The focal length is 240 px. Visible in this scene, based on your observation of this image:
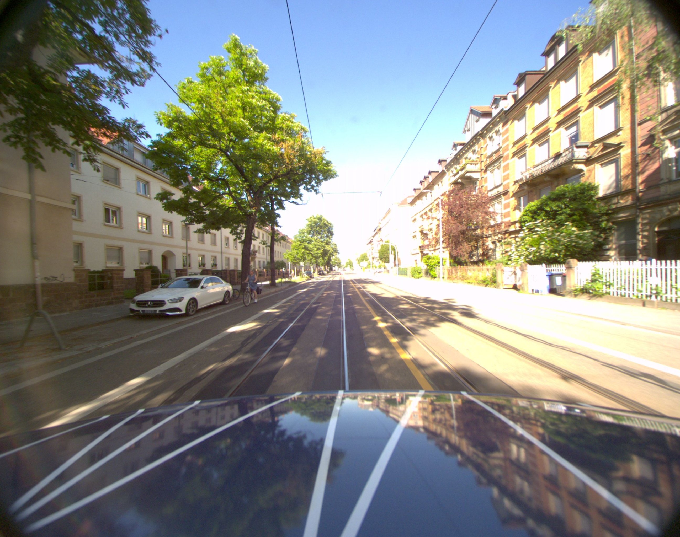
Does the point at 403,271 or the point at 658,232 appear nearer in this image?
the point at 658,232

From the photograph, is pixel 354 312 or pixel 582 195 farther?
pixel 582 195

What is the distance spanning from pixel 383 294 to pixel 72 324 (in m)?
12.9

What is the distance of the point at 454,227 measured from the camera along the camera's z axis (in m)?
19.7

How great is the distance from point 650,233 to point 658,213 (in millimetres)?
992

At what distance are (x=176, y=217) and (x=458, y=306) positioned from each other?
2644 centimetres

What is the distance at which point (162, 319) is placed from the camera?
26.1ft

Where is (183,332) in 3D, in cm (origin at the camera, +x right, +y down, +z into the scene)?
(-463, 179, 699)

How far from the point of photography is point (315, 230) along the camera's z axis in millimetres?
56328

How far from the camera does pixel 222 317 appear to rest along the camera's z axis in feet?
29.6

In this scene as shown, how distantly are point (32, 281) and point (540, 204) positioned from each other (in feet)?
82.4

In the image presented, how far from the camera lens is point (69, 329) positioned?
7.03 m

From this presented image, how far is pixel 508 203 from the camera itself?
72.7 feet

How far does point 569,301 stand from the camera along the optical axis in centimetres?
965

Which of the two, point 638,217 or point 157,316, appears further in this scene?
point 638,217

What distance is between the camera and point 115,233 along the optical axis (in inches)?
685

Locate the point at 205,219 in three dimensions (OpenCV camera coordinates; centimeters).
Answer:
(-926, -353, 1633)

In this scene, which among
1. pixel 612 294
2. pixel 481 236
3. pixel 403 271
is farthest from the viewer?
pixel 403 271

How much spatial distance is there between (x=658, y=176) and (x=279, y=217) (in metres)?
20.6

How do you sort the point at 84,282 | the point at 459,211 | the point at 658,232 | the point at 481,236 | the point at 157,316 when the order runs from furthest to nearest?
the point at 481,236 > the point at 459,211 > the point at 658,232 > the point at 84,282 > the point at 157,316

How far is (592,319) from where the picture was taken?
22.1 feet

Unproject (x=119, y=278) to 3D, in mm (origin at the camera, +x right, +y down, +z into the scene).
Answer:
(-10387, 331, 11170)

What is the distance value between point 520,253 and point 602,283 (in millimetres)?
6612
